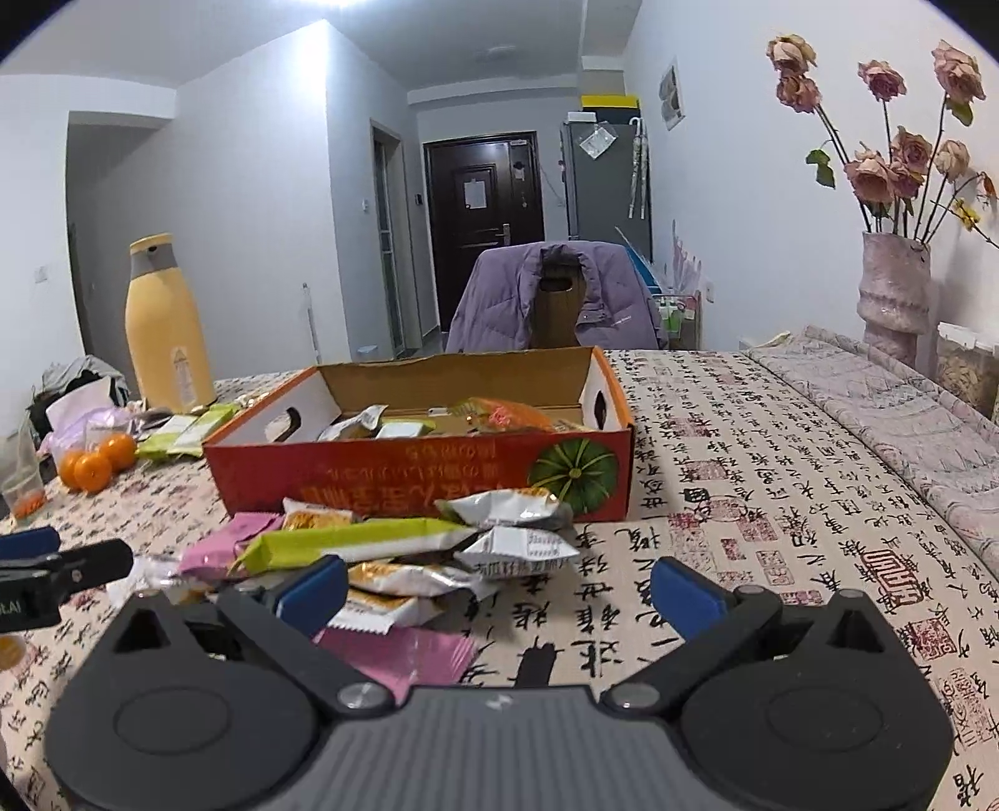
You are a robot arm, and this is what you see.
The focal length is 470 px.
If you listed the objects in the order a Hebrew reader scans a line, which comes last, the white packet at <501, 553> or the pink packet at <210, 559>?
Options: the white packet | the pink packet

the pink packet

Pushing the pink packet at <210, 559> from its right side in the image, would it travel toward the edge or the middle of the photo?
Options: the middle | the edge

the edge

